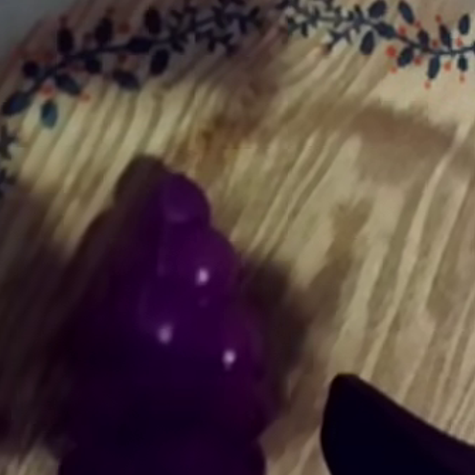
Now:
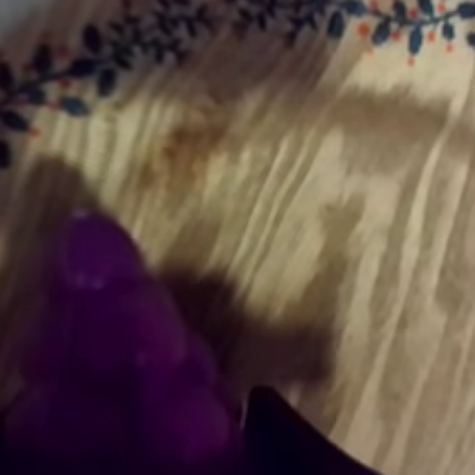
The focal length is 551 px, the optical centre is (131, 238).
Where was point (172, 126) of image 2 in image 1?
[213, 112]
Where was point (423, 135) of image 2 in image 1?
[430, 153]
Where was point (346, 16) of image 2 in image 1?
[378, 37]
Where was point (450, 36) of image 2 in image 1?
[463, 68]
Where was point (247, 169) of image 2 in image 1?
[273, 161]
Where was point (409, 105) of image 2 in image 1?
[421, 124]
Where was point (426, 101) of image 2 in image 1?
[436, 122]
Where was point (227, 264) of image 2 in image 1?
[243, 250]
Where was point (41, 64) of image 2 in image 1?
[102, 36]
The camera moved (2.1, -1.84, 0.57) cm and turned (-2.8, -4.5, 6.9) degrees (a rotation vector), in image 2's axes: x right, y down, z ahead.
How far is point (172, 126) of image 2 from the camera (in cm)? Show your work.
Match in image 1: (213, 112)
Lens distortion: small
With the camera's turn undone = (213, 112) rotated by (2.8, 4.5, -6.9) degrees = (241, 70)
Disparity in x = 241 - 172 = 69 px
Pixels from centre = 241 - 131 = 110 px
Depth = (focal length * move right - pixels from centre * move ahead) / disparity = (551 * 2.1 - 110 * 0.57) / 69 = (1157.1 - 62.7) / 69 = 1094.4 / 69 = 15.9 cm
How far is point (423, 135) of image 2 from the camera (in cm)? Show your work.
Match in image 1: (430, 153)
Lens distortion: too large to triangulate
Depth by eye ~ 15.3 cm
